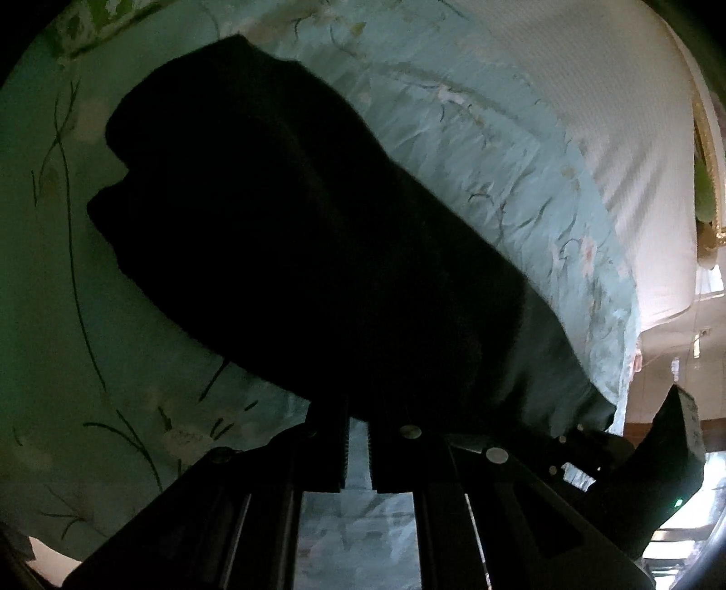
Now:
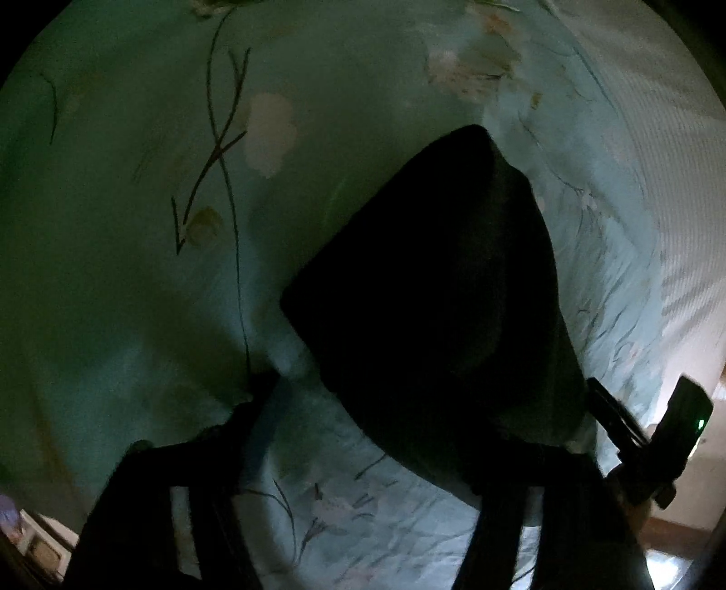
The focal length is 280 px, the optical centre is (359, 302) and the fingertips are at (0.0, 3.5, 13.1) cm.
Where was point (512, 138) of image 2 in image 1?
[320, 58]
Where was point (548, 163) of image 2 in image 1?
[376, 69]
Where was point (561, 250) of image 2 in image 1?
[411, 135]
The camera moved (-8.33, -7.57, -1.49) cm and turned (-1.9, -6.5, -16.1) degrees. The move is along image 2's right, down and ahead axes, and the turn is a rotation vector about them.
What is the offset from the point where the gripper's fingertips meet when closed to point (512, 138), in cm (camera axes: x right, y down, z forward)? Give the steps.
Same point in image 1: (320, 58)
Lens distortion: too large to triangulate
Depth: about 15.3 cm
Right of the camera: about 10.9 cm
Down from the camera: about -11.7 cm
Offset = (right, down, depth) - fingertips = (10.9, -11.7, 15.3) - (0.0, 3.5, 13.1) = (10.9, -15.2, 2.2) cm
Between the fingers? no
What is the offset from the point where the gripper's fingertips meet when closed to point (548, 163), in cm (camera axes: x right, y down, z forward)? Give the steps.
Same point in image 1: (376, 69)
Lens distortion: too large to triangulate
Depth: about 17.5 cm
Right of the camera: about 16.0 cm
Down from the camera: about -11.7 cm
Offset = (right, down, depth) - fingertips = (16.0, -11.7, 17.5) - (0.0, 3.5, 13.1) = (16.0, -15.2, 4.4) cm
Between the fingers? no
